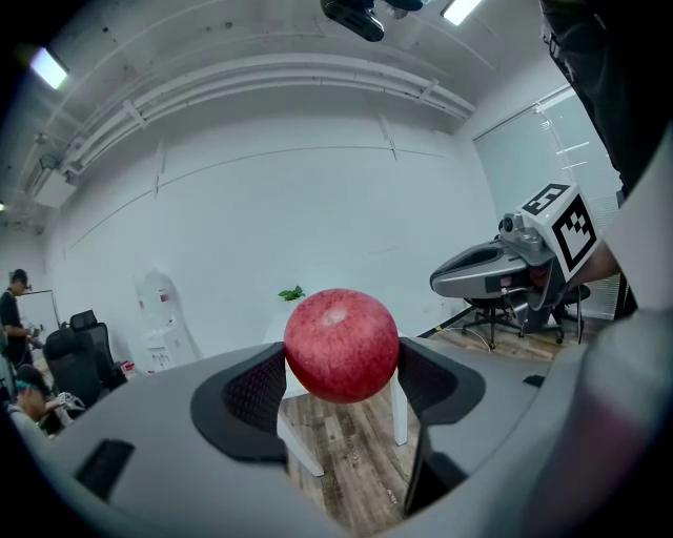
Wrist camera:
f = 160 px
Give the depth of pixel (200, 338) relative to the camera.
Approximately 1.092 m

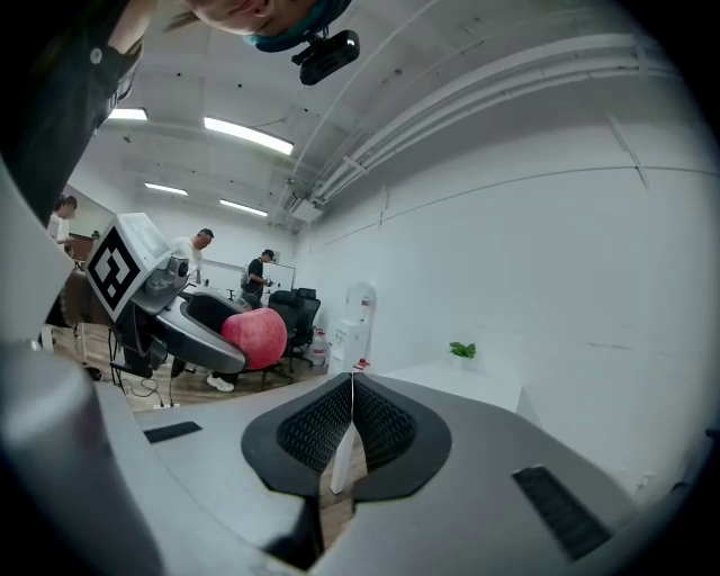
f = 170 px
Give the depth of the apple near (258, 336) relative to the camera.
Approximately 0.154 m

